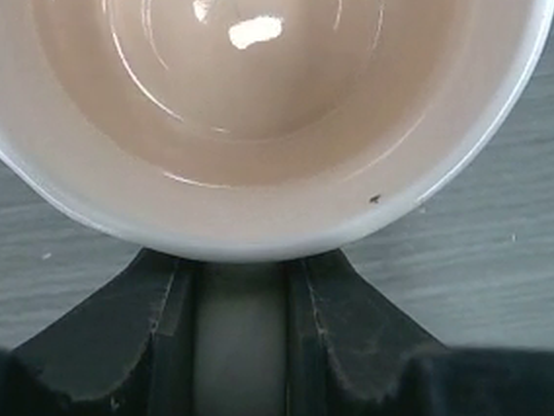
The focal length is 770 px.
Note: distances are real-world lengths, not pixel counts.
The distance of the spot at 375,159 from the spot at 531,288 is about 0.150 metres.
The spot at 199,40 lies at a distance from the spot at 363,305 of about 0.061 metres.
The depth at the spot at 356,49 is 0.138 metres.
From the viewpoint of this photo, the spot at 545,166 is 0.246 metres away.
The spot at 375,159 appears at a camera distance of 0.116 metres.
The real-world distance between the spot at 545,166 and the spot at 100,24 is approximately 0.165 metres.
